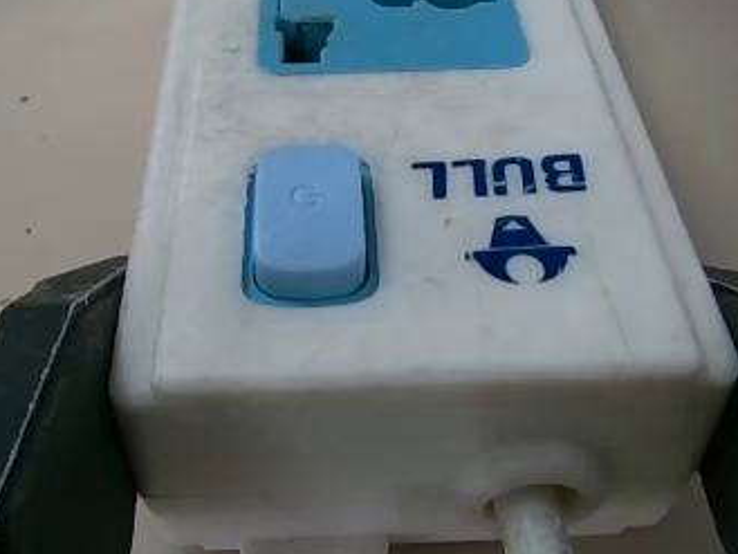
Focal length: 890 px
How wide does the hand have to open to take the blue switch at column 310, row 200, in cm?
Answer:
1.1 centimetres
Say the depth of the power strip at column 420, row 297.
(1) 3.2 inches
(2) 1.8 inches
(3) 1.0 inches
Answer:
(1)
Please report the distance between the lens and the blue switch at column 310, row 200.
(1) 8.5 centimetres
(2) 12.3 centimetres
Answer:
(1)
